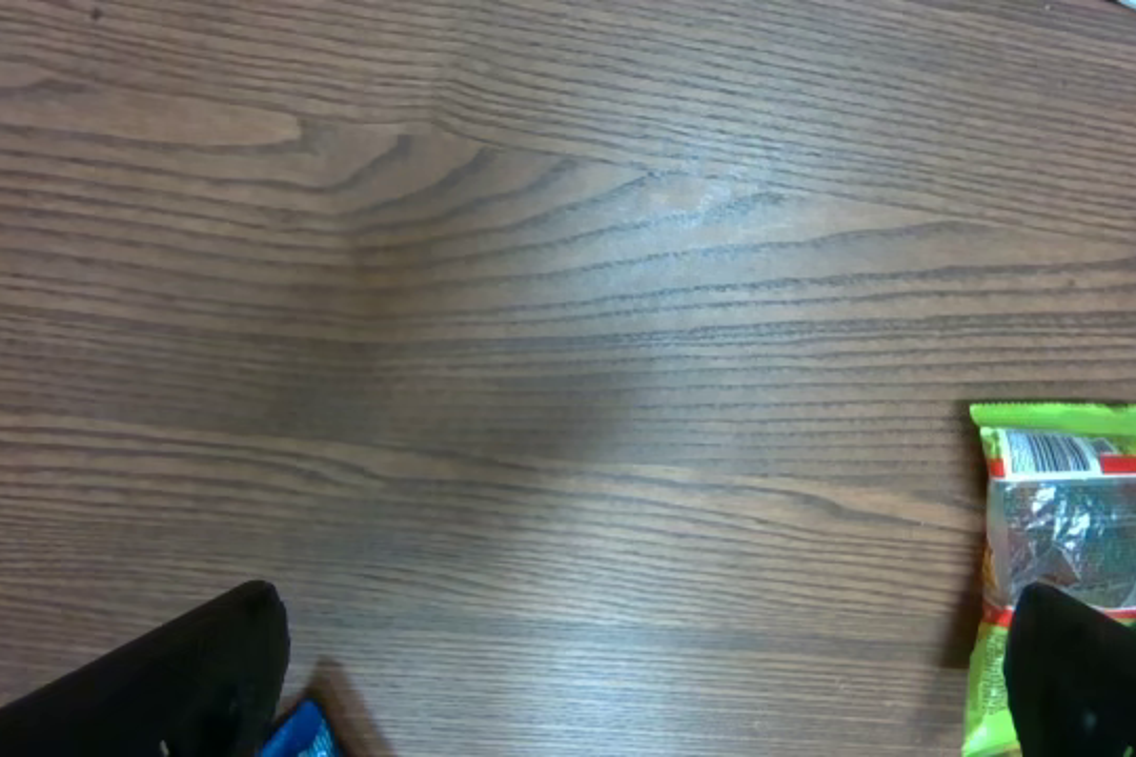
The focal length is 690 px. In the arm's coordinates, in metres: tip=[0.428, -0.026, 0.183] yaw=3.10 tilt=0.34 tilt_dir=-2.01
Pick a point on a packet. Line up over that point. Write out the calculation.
Packet: pixel (1122, 480)
Spot straight below the gripper: (570, 398)
Offset right in the image ~ 0.249 m
Offset up in the image ~ -0.039 m
Image right, in the arm's axes = (cos(yaw), sin(yaw)) = (cos(3.10), sin(3.10)) = (-0.999, 0.042)
Image up, in the arm's axes = (-sin(yaw), cos(yaw)) = (-0.042, -0.999)
Move = offset right * image right + offset up * image up = 0.249 * (-0.999, 0.042) + (-0.039) * (-0.042, -0.999) = (-0.247, 0.049) m
Target = tip + move = (0.428, -0.026) + (-0.247, 0.049) = (0.181, 0.023) m
Length of the move = sqrt((-0.247)**2 + 0.049**2) = 0.252 m
Lined up already (within 0.02 m)? 0.252 >= 0.02, so no
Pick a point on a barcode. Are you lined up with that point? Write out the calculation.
Barcode: pixel (1046, 453)
Spot straight below the gripper: (570, 398)
Offset right in the image ~ 0.209 m
Offset up in the image ~ -0.025 m
Image right, in the arm's axes = (cos(yaw), sin(yaw)) = (cos(3.10), sin(3.10)) = (-0.999, 0.042)
Image up, in the arm's axes = (-sin(yaw), cos(yaw)) = (-0.042, -0.999)
Move = offset right * image right + offset up * image up = 0.209 * (-0.999, 0.042) + (-0.025) * (-0.042, -0.999) = (-0.208, 0.034) m
Target = tip + move = (0.428, -0.026) + (-0.208, 0.034) = (0.220, 0.008) m
Length of the move = sqrt((-0.208)**2 + 0.034**2) = 0.211 m
Lined up (within 0.02 m)? 0.211 >= 0.02, so no
